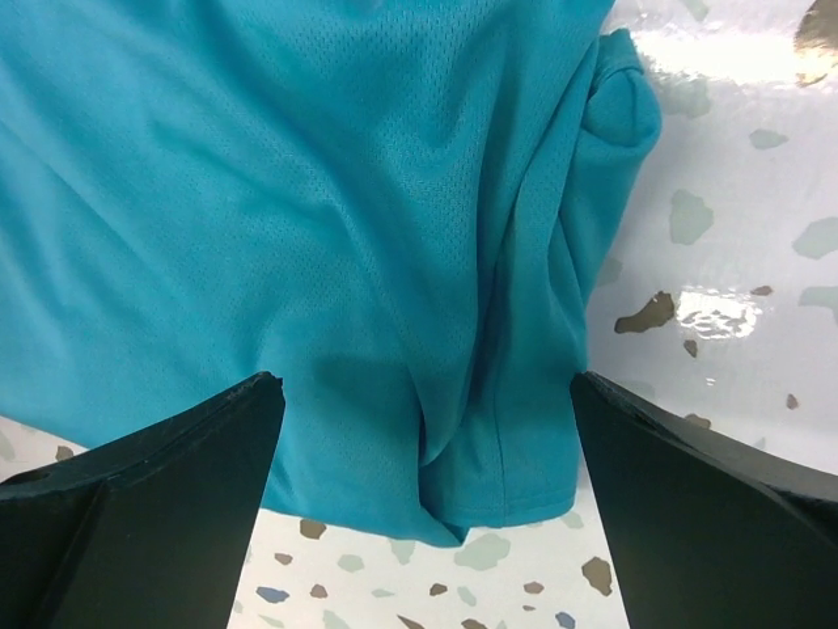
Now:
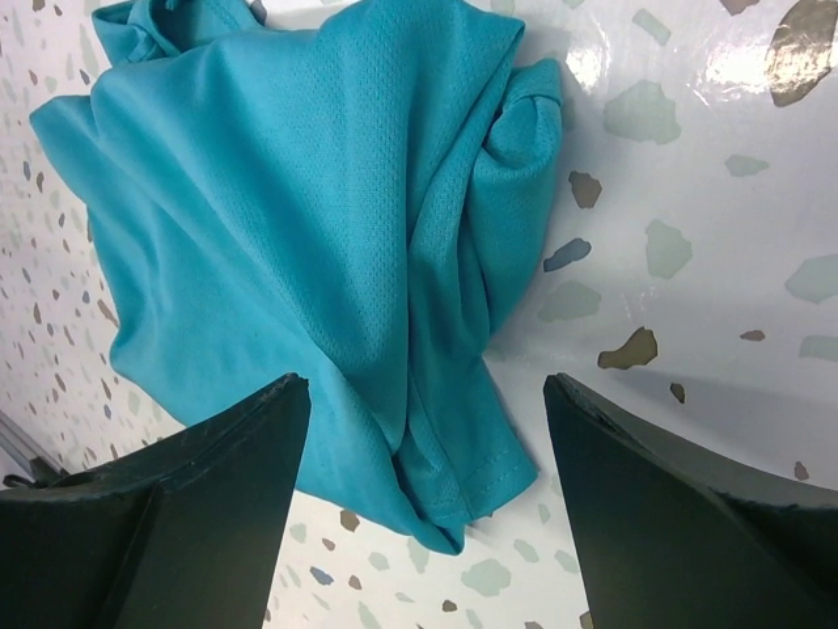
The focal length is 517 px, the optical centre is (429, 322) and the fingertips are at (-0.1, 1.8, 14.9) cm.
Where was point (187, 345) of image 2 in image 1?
[114, 354]
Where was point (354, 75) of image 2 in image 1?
[432, 46]
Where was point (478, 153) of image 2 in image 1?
[579, 133]
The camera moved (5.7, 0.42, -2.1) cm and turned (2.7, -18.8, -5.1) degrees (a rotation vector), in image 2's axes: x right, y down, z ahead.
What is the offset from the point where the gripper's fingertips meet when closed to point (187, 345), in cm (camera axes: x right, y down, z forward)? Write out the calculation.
Same point in image 1: (114, 354)
Lens distortion: small
Without the rotation = (114, 354) rotated by (-2.7, 18.8, 5.1) degrees = (311, 355)
Shift in x = 311 - 187 = 124 px
Pixels from centre = 311 - 429 = -118 px
Depth = (focal length · move right - pixels from centre · move ahead) / shift = (517 · 5.7 - (-118) · (-2.1)) / 124 = (2946.9 - 247.8) / 124 = 2699.1 / 124 = 21.8 cm
Right of the camera = (x - centre x) · depth / focal length = (187 - 429) · 21.8 / 517 = -10.2 cm
Down from the camera = (y - centre y) · depth / focal length = (345 - 322) · 21.8 / 517 = 1.0 cm
From the fingertips = (right, down, depth) - fingertips = (-10.2, 1.0, 21.8) - (-0.1, 1.8, 14.9) = (-10.1, -0.8, 6.9) cm
Between the fingers? no
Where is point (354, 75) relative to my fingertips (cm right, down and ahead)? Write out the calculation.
Same point in image 1: (432, 46)
Lens distortion: small
Without the rotation = (432, 46) rotated by (-2.7, 18.8, 5.1) degrees = (631, 69)
Shift in x = 631 - 354 = 277 px
Pixels from centre = 631 - 429 = 202 px
Depth = (focal length · move right - pixels from centre · move ahead) / shift = (517 · 5.7 - 202 · (-2.1)) / 277 = (2946.9 - (-424.2)) / 277 = 3371.1 / 277 = 12.2 cm
Right of the camera = (x - centre x) · depth / focal length = (354 - 429) · 12.2 / 517 = -1.8 cm
Down from the camera = (y - centre y) · depth / focal length = (75 - 322) · 12.2 / 517 = -5.8 cm
From the fingertips = (right, down, depth) - fingertips = (-1.8, -5.8, 12.2) - (-0.1, 1.8, 14.9) = (-1.7, -7.6, -2.7) cm
Between the fingers? no
